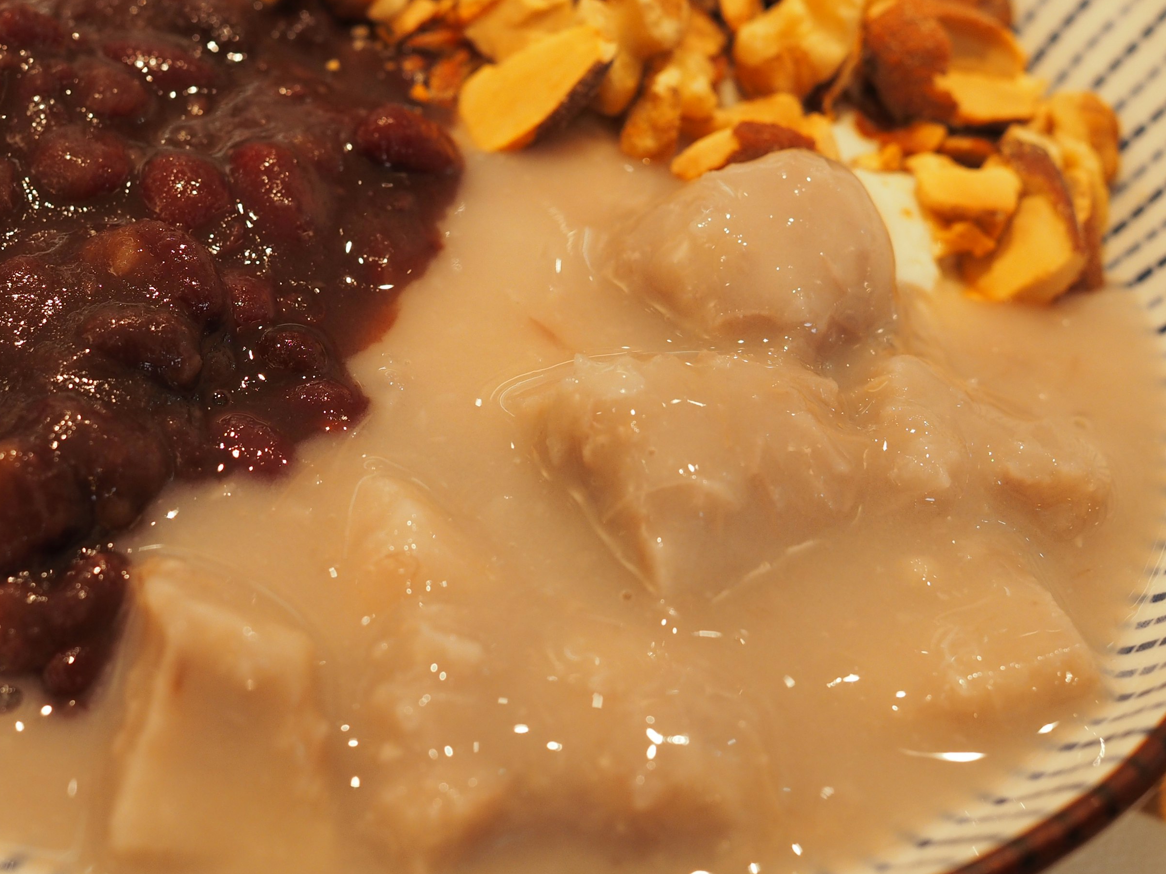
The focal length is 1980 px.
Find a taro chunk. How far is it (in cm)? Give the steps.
Pixel: (695, 462)
Edges: (517, 414), (858, 495)
Apparent size = √((858 − 517)² + (495 − 414)²) = 350 px
Physical size ≈ 2.9 cm
Distance from the camera = focal length × physical size / apparent size = 1980 × 2.9 / 350 = 16.4 cm
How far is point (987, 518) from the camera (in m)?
0.17
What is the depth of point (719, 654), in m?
0.16
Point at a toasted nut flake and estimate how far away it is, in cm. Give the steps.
Pixel: (534, 88)
Edges: (467, 128), (604, 42)
Apparent size = √((604 − 467)² + (128 − 42)²) = 162 px
Physical size ≈ 1.6 cm
Distance from the camera = focal length × physical size / apparent size = 1980 × 1.6 / 162 = 19.6 cm
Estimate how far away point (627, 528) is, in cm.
16.6
